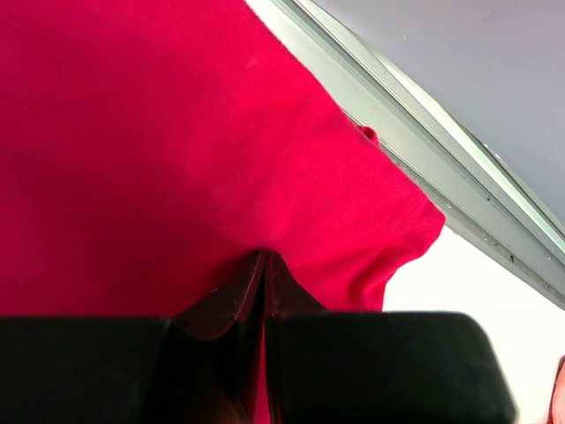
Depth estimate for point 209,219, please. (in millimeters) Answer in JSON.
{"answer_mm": 126}
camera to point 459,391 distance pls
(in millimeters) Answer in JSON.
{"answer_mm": 31}
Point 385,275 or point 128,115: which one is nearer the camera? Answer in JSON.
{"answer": "point 128,115"}
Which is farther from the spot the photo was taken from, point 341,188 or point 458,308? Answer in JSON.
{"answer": "point 458,308"}
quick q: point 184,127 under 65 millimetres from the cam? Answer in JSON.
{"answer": false}
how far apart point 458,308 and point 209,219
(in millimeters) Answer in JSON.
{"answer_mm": 203}
